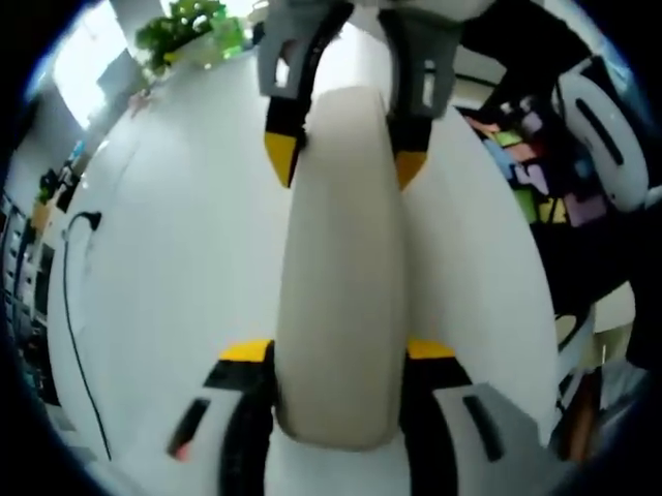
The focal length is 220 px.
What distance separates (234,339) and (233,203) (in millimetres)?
113

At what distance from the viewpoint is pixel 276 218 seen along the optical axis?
16.2 centimetres

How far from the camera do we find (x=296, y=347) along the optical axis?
8.3 cm

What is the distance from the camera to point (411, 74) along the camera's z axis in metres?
0.080

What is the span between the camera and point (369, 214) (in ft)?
0.314

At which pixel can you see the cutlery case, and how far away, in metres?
(339, 279), 0.088 metres

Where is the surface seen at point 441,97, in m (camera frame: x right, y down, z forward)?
(0.056, -0.080, 0.087)

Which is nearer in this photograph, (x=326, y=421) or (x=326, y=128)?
(x=326, y=421)

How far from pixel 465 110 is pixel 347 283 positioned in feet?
1.139

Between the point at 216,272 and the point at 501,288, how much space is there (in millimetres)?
218

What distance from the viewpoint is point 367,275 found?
0.087 meters

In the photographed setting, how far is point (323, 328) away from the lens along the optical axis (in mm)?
83

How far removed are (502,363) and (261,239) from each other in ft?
0.673

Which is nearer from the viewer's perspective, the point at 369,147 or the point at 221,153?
the point at 369,147

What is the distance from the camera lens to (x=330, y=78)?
0.856ft

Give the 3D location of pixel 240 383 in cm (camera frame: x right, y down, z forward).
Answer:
(-3.6, 5.1, 6.2)

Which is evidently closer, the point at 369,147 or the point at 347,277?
the point at 347,277

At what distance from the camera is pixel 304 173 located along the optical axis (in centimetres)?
11.6
